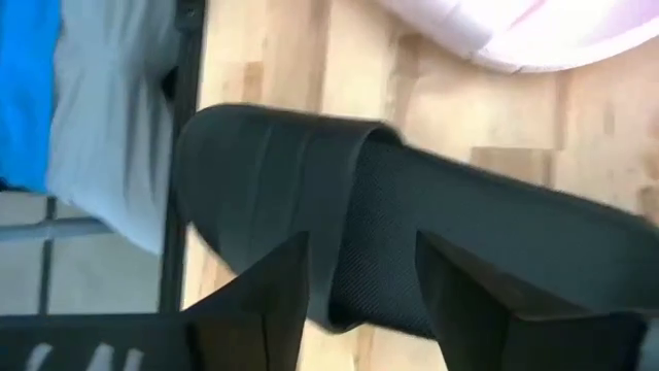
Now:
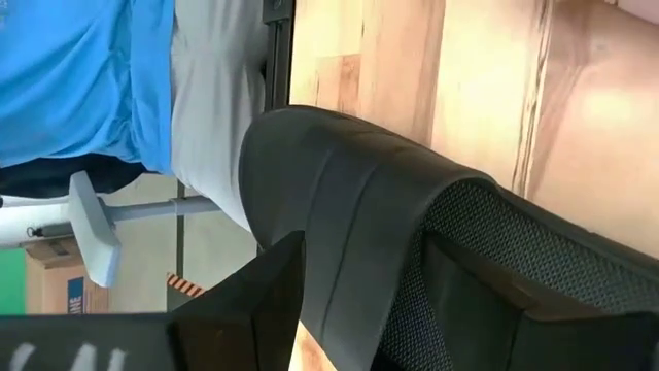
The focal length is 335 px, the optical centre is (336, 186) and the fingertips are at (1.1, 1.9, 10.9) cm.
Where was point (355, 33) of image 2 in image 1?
[258, 44]
